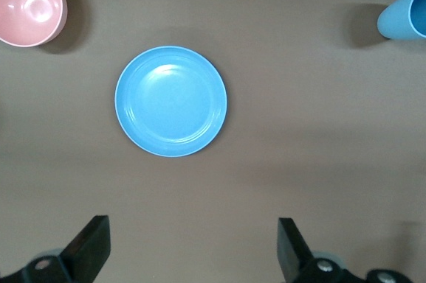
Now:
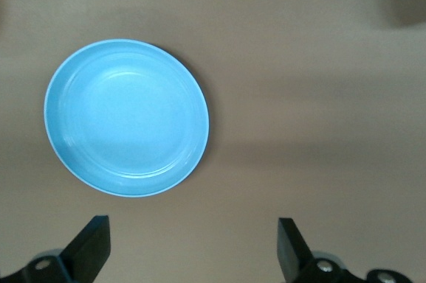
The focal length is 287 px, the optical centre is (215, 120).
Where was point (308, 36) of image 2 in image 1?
[295, 51]
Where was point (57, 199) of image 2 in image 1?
[112, 160]
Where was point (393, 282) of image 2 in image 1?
on the gripper
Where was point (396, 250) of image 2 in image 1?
[358, 210]
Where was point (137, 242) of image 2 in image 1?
[167, 197]
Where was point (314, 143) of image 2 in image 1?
[298, 125]
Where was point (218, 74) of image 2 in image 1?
[234, 73]
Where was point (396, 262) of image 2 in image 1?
[359, 220]
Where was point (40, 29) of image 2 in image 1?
[117, 38]
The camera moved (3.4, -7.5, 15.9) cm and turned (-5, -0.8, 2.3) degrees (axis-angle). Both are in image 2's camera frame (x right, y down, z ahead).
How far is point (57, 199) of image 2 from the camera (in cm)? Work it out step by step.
Same point in image 1: (112, 160)
Lens distortion: small
Without the rotation = (112, 160) rotated by (5, 0.8, -2.3) degrees = (119, 139)
Parallax in x = 119 - 57 = 62 px
Pixels from centre = 119 - 215 = -96 px
Depth = (focal length * move right - pixels from centre * move ahead) / parallax = (287 * 3.4 - (-96) * 15.9) / 62 = (975.8 - (-1526.4)) / 62 = 2502.2 / 62 = 40.4 cm
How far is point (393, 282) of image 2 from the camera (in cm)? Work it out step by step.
Same point in image 1: it moves with the camera, so can't triangulate
Depth ≈ 9.2 cm
